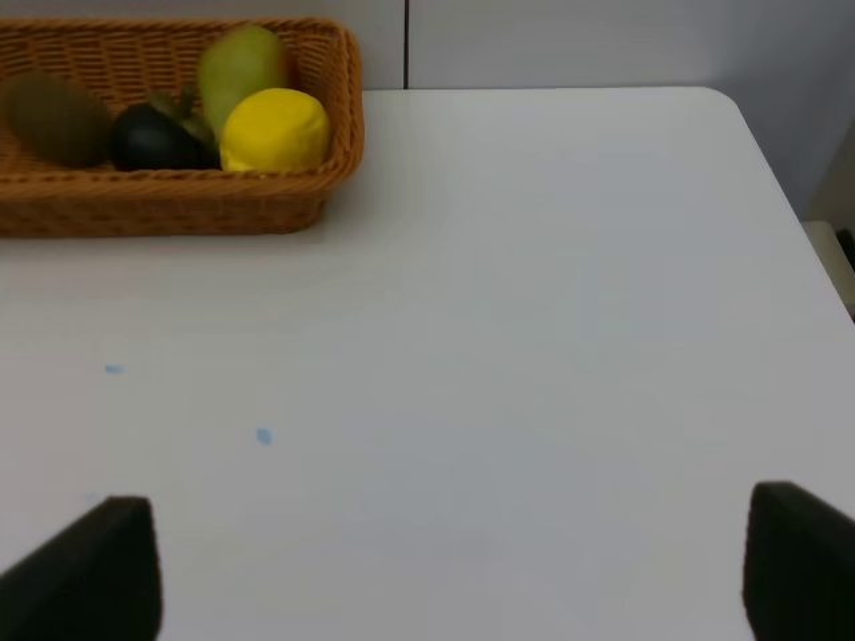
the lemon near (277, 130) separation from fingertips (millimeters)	428
